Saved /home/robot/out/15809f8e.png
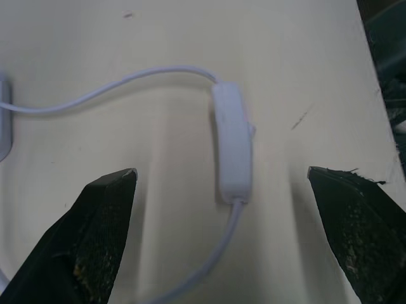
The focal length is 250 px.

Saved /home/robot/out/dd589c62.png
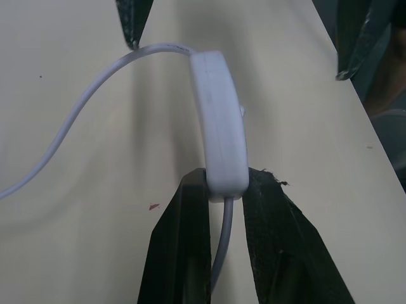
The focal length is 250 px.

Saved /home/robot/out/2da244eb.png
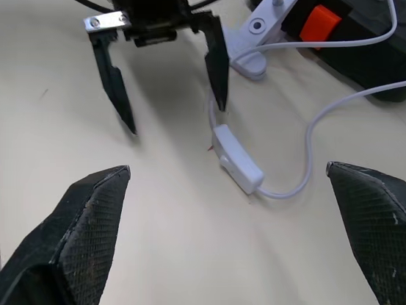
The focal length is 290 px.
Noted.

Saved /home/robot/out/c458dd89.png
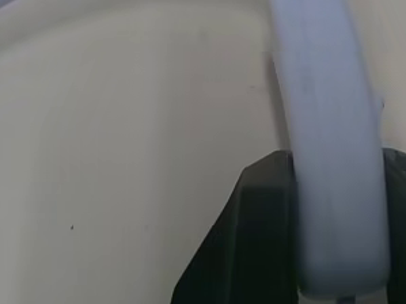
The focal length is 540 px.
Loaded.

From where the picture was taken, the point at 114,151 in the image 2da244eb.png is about 23.4 cm away.
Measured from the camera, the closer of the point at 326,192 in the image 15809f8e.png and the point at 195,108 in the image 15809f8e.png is the point at 326,192 in the image 15809f8e.png.
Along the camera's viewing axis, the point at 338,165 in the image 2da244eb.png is 9.7 cm out.
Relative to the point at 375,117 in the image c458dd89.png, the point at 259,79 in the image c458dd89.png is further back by 4.1 cm.
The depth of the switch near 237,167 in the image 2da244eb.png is 23.3 cm.
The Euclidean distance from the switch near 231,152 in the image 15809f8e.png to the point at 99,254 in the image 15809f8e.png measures 6.5 cm.
